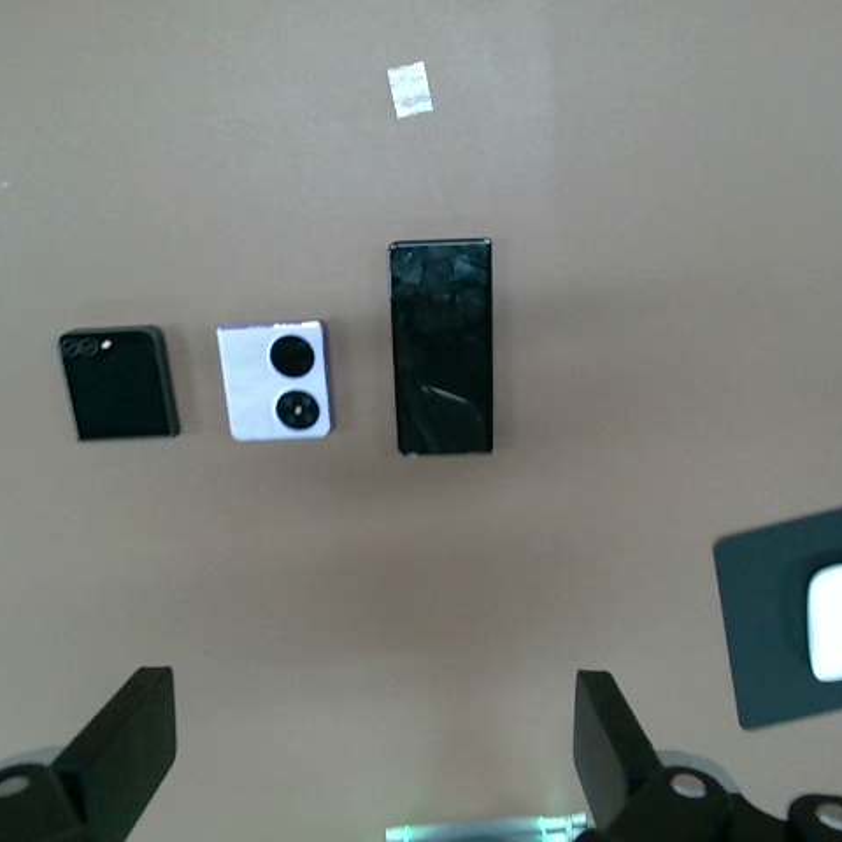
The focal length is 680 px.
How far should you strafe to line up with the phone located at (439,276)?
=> right: 0.9 in
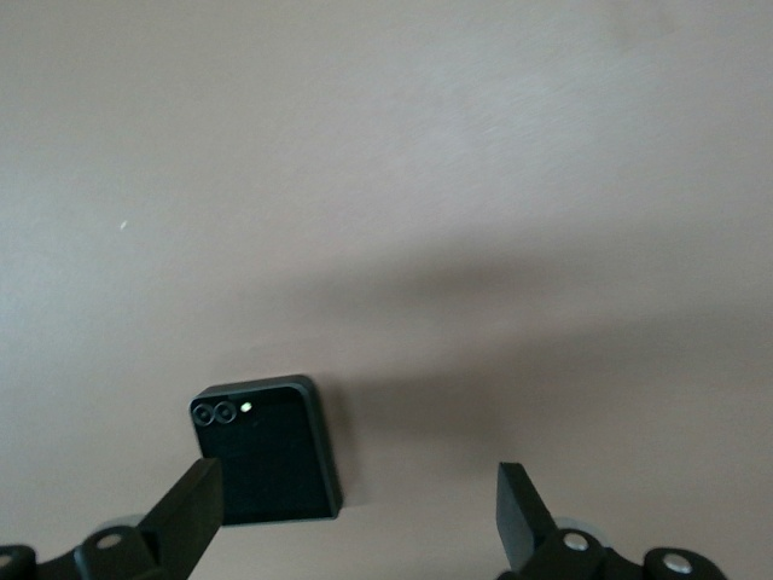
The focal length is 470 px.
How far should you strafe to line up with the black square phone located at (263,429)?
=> left: 2.3 in
